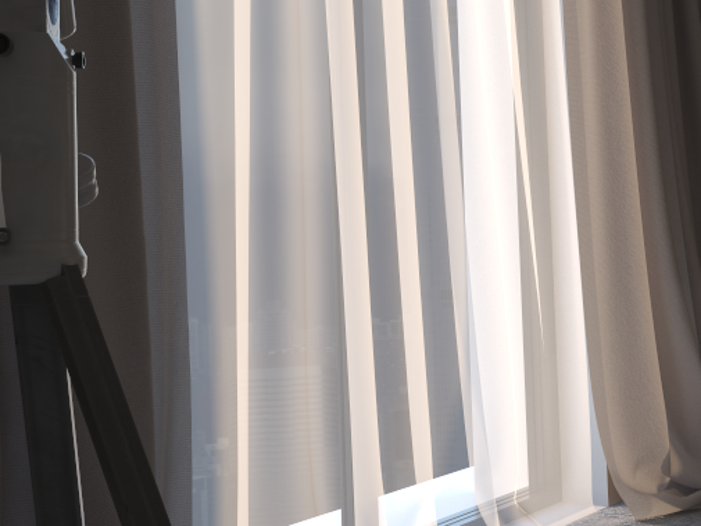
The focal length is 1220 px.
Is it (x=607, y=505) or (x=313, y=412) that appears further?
(x=607, y=505)

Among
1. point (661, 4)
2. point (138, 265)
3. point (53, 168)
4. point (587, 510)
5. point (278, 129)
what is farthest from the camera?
point (661, 4)

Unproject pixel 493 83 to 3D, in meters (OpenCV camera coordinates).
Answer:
(0.34, -0.43, 2.90)

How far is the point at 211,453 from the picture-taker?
2.09 m

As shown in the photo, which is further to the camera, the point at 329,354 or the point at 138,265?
the point at 329,354

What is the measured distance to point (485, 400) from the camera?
112 inches

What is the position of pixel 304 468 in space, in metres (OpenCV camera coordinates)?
(-0.08, 0.38, 2.29)

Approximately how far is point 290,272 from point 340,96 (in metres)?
0.36

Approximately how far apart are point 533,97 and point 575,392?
2.54ft

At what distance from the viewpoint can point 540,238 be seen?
310 cm

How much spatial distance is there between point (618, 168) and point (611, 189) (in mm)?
59

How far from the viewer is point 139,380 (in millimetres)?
1728

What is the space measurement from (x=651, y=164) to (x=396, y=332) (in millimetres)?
1137

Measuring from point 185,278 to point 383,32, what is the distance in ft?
2.58

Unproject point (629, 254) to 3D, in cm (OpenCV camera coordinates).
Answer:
(74, -2, 324)

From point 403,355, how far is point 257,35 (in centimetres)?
72

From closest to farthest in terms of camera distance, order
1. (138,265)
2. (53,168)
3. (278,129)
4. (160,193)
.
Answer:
(53,168) < (138,265) < (160,193) < (278,129)

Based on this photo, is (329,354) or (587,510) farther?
(587,510)

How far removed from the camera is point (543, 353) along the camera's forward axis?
3.03 meters

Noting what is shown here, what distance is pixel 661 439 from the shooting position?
10.8 ft

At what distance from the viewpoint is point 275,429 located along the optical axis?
227 cm

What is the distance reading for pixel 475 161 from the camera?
2792 millimetres

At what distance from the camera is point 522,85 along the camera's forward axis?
3046 millimetres
